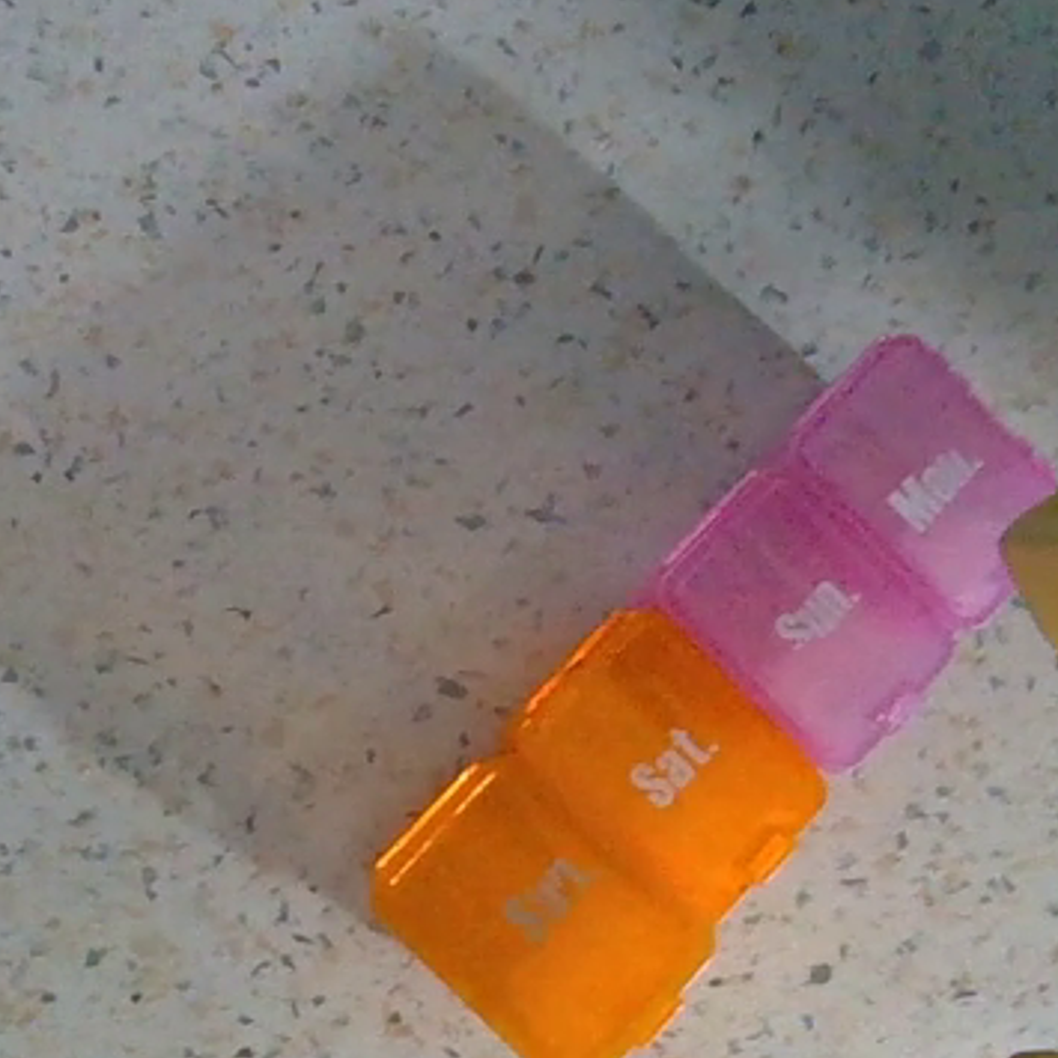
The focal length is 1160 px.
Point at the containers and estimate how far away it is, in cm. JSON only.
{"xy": [716, 719], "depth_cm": 16.1}
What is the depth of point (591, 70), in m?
0.190
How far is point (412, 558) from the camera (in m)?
0.182
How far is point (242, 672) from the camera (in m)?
0.178
